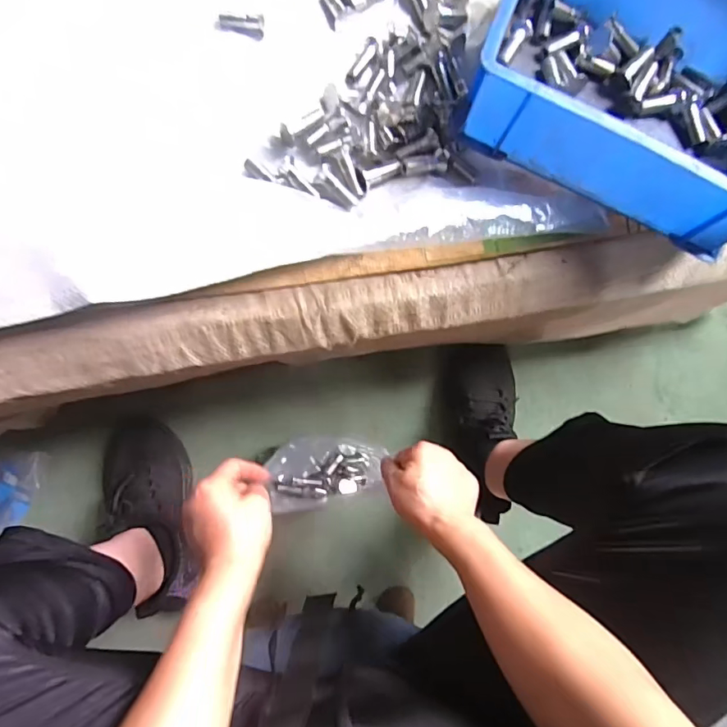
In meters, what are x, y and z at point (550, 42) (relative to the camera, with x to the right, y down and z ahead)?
(0.152, -0.257, 0.412)

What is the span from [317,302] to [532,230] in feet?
0.557

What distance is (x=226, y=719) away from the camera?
31.6cm

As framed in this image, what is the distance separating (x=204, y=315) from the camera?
1.247ft

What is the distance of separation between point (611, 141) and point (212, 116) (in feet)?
0.932

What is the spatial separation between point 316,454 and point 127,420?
0.284 metres

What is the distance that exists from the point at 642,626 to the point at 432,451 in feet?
0.665

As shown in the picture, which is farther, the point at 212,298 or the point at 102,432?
the point at 102,432

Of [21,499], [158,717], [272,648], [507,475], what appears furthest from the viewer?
[21,499]

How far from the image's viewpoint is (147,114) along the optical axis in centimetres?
37.6

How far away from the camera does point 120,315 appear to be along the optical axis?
0.369m

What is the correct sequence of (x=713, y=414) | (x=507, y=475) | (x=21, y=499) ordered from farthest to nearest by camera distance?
(x=713, y=414) > (x=21, y=499) > (x=507, y=475)

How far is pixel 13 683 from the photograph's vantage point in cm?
28.6

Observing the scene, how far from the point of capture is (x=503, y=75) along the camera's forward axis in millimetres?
326

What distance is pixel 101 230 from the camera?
1.163 ft

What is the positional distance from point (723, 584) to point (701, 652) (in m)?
0.050

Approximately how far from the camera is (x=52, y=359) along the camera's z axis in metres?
0.381

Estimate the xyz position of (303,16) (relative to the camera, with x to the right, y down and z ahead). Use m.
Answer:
(-0.046, -0.267, 0.404)

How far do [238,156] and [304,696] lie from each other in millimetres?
400

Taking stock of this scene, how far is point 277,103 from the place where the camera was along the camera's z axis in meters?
0.389

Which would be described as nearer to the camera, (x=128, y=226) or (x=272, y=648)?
(x=128, y=226)

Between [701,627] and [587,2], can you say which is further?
[587,2]

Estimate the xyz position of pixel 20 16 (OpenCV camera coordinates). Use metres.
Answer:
(-0.236, -0.237, 0.363)
